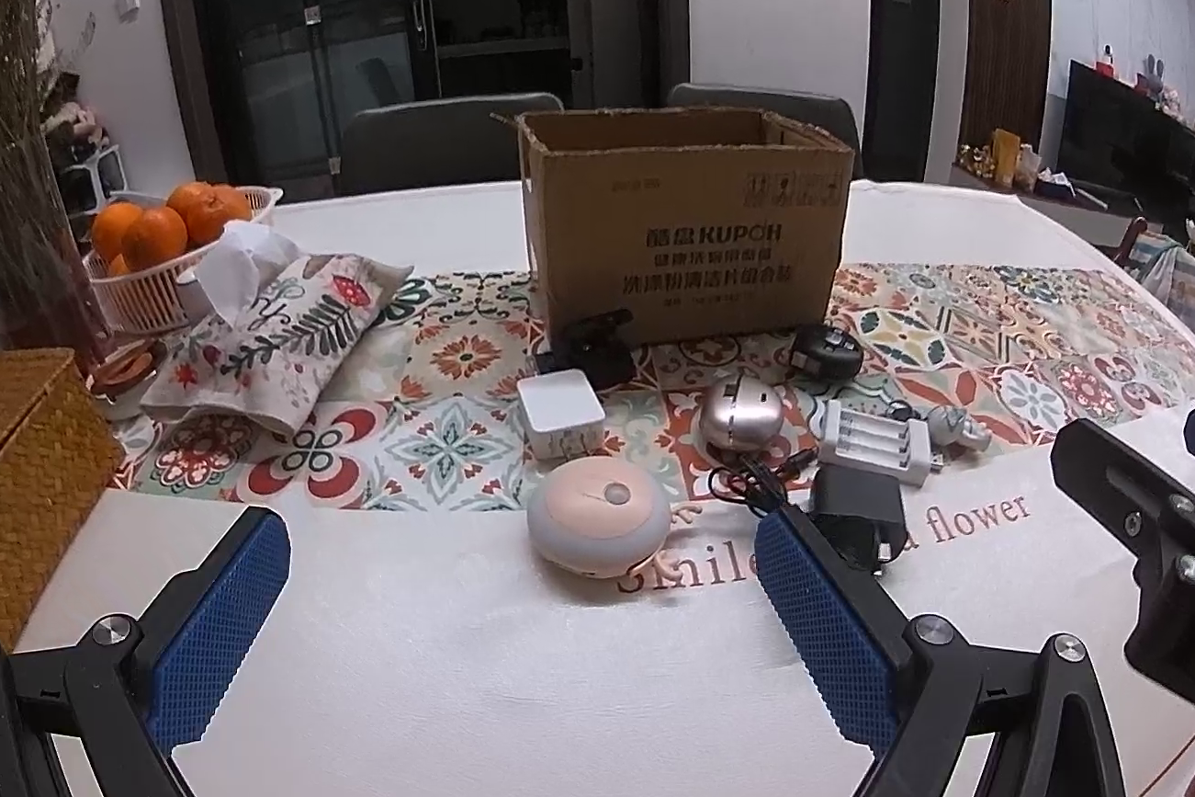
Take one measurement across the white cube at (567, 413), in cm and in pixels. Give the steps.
Real size ≈ 4.7 cm
Edge pixels: (522, 424), (601, 405)
Size in the image = √((601 − 522)² + (424 − 405)²) = 81 px
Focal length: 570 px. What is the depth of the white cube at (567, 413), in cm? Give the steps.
Depth = focal length × real size / size in the image = 570 × 4.7 / 81 = 33.1 cm
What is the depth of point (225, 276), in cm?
34.3
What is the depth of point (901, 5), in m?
2.228
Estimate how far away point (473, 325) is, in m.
0.454
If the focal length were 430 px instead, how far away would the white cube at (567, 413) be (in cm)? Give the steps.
Depth = focal length × real size / size in the image = 430 × 4.7 / 81 = 25.0 cm
